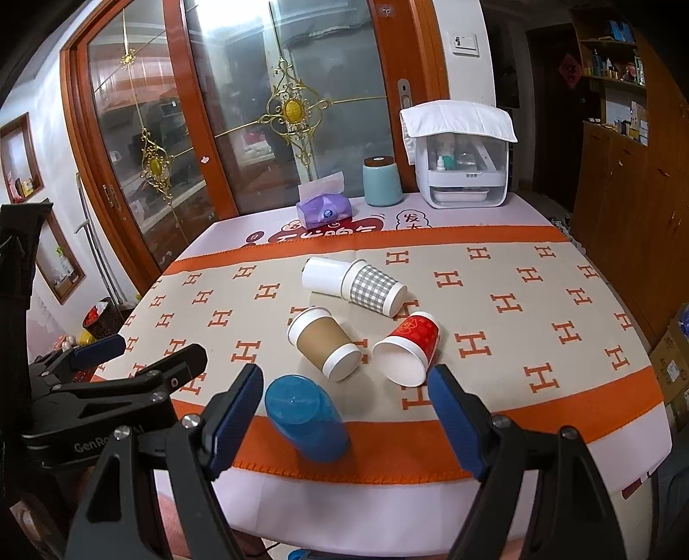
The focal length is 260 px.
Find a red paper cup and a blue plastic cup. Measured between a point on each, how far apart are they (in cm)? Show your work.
Red paper cup: at (420, 331), depth ≈ 29.9 cm
Blue plastic cup: at (300, 409), depth ≈ 20.6 cm
Offset in the image plane ≈ 13.7 cm
Depth offset = 29.9 - 20.6 = 9.3 cm
Straight-line distance = sqrt(offset in the image plane^2 + depth offset^2) = sqrt(13.7^2 + 9.3^2) = 16.6 cm
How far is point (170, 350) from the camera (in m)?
0.423
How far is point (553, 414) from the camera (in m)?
0.224
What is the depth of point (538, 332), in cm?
32.0
